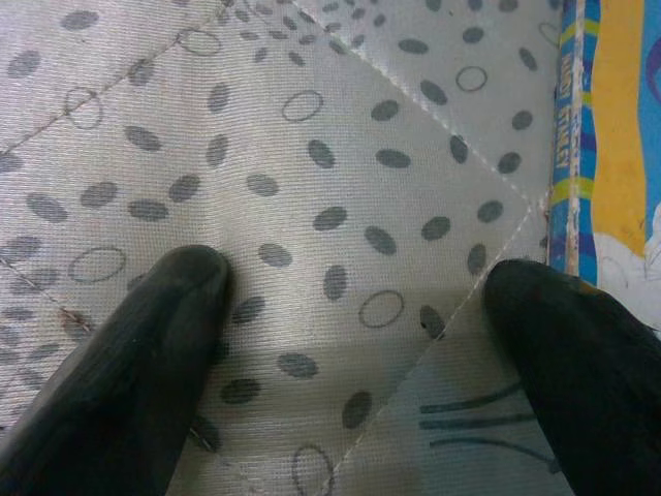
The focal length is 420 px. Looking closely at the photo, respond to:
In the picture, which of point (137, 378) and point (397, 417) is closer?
point (137, 378)

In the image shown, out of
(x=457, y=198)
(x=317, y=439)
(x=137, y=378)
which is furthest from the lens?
(x=457, y=198)

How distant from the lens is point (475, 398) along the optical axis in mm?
96

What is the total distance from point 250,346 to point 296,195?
0.121 ft

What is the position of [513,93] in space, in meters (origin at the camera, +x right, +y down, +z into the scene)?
(0.051, -0.044, 0.120)

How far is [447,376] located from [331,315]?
0.101 feet

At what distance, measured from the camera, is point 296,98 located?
0.109 metres

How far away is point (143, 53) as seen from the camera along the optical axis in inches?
4.25

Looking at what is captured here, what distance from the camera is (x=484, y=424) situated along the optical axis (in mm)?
94

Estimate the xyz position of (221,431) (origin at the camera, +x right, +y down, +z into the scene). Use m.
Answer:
(-0.024, 0.039, 0.088)

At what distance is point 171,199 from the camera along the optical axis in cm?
10.2

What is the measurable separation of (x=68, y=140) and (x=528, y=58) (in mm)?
127

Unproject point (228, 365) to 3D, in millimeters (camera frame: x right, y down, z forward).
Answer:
(-23, 26, 92)

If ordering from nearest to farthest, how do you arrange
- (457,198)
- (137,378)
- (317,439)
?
(137,378)
(317,439)
(457,198)

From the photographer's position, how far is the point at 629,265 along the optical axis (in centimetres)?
10.9

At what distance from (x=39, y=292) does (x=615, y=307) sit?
11.4 centimetres

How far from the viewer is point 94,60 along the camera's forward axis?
10.5cm

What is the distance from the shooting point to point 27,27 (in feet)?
0.342

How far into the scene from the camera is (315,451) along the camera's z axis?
3.47 inches

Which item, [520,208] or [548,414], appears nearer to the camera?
[548,414]

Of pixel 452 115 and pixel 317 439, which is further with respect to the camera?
pixel 452 115

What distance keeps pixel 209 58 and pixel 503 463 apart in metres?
0.121

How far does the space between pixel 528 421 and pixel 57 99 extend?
0.135 metres
